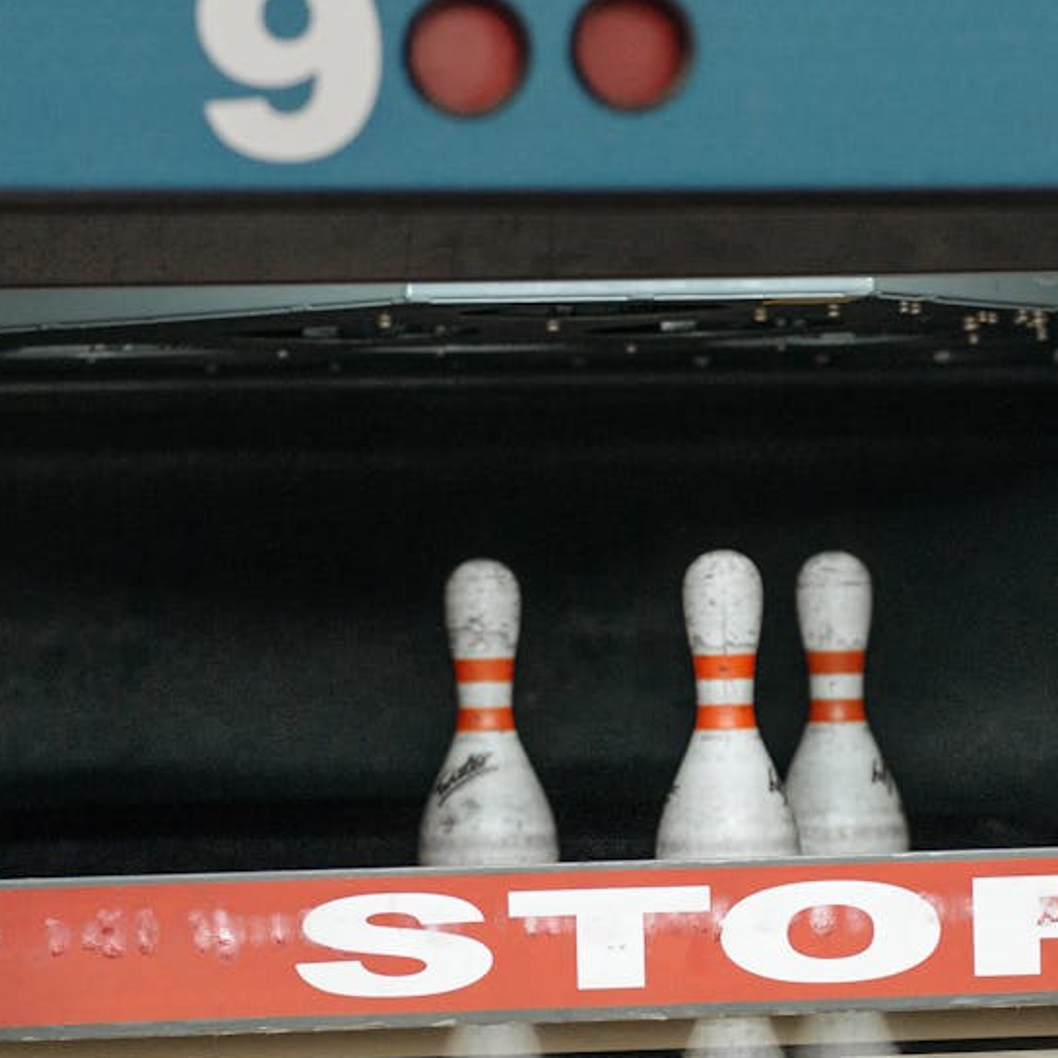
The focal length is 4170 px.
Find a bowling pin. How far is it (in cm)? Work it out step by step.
Pixel: (725, 728)
Endpoints: (723, 552), (727, 860)
Apparent size = √((727 - 723)² + (860 - 552)²) = 308 px
Physical size ≈ 26.5 cm
Distance from the camera = focal length · physical size / apparent size = 4170 · 26.5 / 308 = 358.8 cm
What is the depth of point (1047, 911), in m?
3.152
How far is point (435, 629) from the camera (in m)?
3.785
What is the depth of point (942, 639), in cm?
383.9
